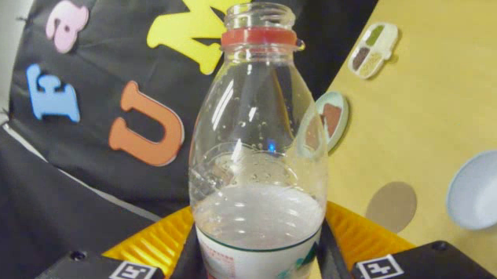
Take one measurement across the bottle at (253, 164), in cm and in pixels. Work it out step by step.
Real span ≈ 5.5 cm
Edge pixels: (190, 162), (326, 167)
Span in pixels = √((326 - 190)² + (167 - 162)²) = 136 px
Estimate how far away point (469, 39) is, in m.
0.29
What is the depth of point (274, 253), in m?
0.09
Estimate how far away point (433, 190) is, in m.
0.25
